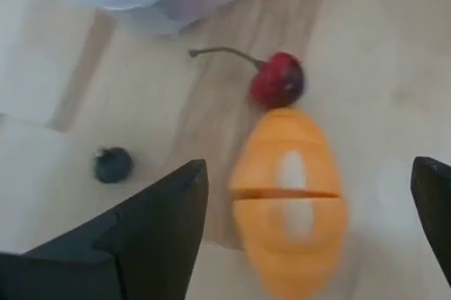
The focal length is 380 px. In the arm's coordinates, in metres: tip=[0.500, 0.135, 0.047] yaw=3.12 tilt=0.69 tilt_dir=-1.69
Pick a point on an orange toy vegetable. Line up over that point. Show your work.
Orange toy vegetable: at (288, 201)
Spot straight below the gripper: (302, 182)
Error right in the image ≈ -0.004 m
Error up in the image ≈ -0.006 m
Image right, in the arm's axes = (cos(yaw), sin(yaw)) = (cos(3.12), sin(3.12)) = (-1.000, 0.022)
Image up, in the arm's axes = (-sin(yaw), cos(yaw)) = (-0.022, -1.000)
Move = error right × image right + error up × image up = -0.004 × (-1.000, 0.022) + (-0.006) × (-0.022, -1.000) = (0.004, 0.006) m
Target = tip + move = (0.500, 0.135) + (0.004, 0.006) = (0.504, 0.141) m
Distance to move = √(0.004² + 0.006²) = 0.007 m
Lined up before moving (within 0.02 m)? 0.007 < 0.02, so yes
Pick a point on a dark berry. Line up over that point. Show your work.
Dark berry: at (112, 164)
Spot straight below the gripper: (302, 182)
Error right in the image ≈ -0.071 m
Error up in the image ≈ 0.009 m
Image right, in the arm's axes = (cos(yaw), sin(yaw)) = (cos(3.12), sin(3.12)) = (-1.000, 0.022)
Image up, in the arm's axes = (-sin(yaw), cos(yaw)) = (-0.022, -1.000)
Move = error right × image right + error up × image up = -0.071 × (-1.000, 0.022) + 0.009 × (-0.022, -1.000) = (0.071, -0.011) m
Target = tip + move = (0.500, 0.135) + (0.071, -0.011) = (0.571, 0.124) m
Distance to move = √(0.071² + (-0.011)²) = 0.072 m
Lined up before moving (within 0.02 m)? 0.072 ≥ 0.02, so no
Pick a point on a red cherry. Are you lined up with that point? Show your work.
Red cherry: at (279, 79)
Spot straight below the gripper: (302, 182)
Error right in the image ≈ -0.005 m
Error up in the image ≈ 0.046 m
Image right, in the arm's axes = (cos(yaw), sin(yaw)) = (cos(3.12), sin(3.12)) = (-1.000, 0.022)
Image up, in the arm's axes = (-sin(yaw), cos(yaw)) = (-0.022, -1.000)
Move = error right × image right + error up × image up = -0.005 × (-1.000, 0.022) + 0.046 × (-0.022, -1.000) = (0.004, -0.046) m
Target = tip + move = (0.500, 0.135) + (0.004, -0.046) = (0.504, 0.089) m
Distance to move = √(0.004² + (-0.046)²) = 0.046 m
Lined up (within 0.02 m)? 0.046 ≥ 0.02, so no
